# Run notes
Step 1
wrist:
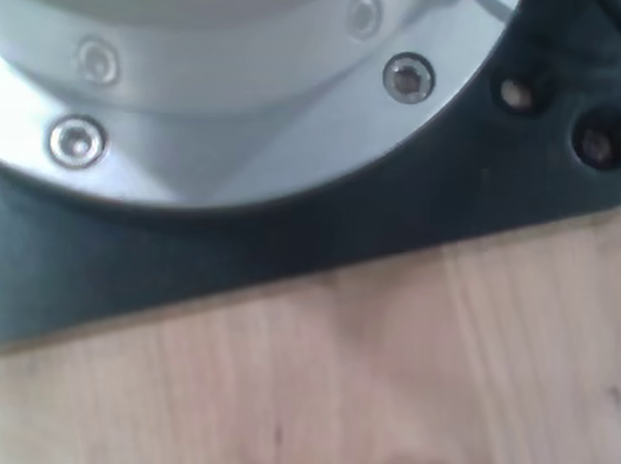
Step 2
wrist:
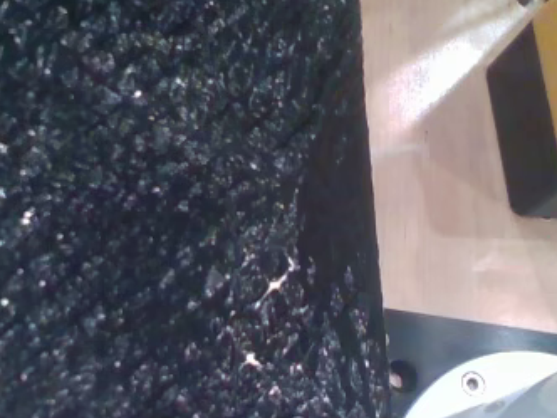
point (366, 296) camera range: 0.27m
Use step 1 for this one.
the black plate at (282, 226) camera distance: 0.17m
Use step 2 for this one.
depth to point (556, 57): 0.39m
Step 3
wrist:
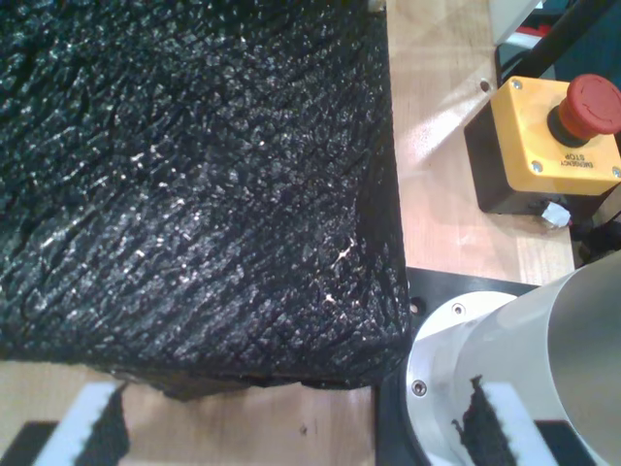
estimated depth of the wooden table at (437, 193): 0.40m
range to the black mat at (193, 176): 0.24m
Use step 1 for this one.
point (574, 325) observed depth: 0.19m
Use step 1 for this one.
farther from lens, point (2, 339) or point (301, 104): point (2, 339)
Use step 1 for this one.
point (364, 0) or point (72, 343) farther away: point (72, 343)
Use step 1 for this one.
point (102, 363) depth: 0.18m
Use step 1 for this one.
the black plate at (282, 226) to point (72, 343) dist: 0.04m
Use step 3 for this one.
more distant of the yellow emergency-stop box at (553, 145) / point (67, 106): the yellow emergency-stop box at (553, 145)
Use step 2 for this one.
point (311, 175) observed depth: 0.28m
